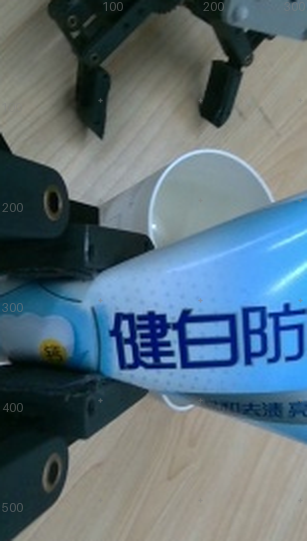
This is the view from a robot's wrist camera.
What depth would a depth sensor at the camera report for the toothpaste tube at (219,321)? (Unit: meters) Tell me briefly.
Estimated at 0.074 m.
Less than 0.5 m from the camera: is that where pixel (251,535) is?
yes
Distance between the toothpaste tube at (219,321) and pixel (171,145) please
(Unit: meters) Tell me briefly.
I get 0.258 m.
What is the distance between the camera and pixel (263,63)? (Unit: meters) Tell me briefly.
Somewhere near 0.363 m.
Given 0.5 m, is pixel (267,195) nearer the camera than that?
yes
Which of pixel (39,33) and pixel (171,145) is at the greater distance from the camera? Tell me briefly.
It's pixel (171,145).
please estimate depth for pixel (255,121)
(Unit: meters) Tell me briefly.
0.351 m, roughly.
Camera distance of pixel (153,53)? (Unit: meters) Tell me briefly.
Its depth is about 0.310 m.
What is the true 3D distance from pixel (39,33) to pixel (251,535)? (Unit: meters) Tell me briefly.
Around 0.369 m.
